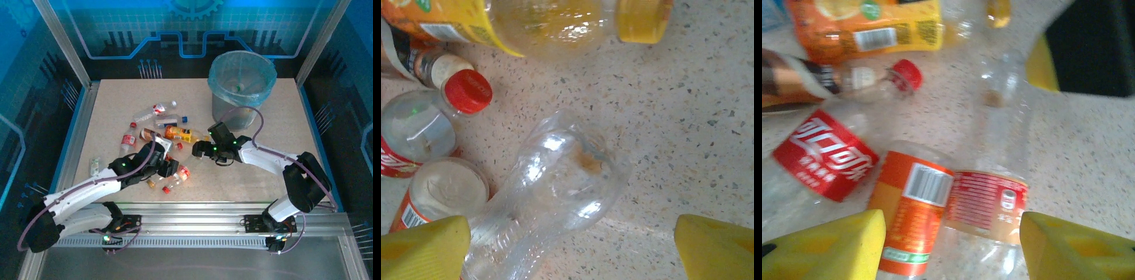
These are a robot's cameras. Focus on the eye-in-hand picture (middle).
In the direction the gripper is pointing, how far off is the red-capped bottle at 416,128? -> 9.7 cm
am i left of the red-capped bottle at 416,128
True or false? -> false
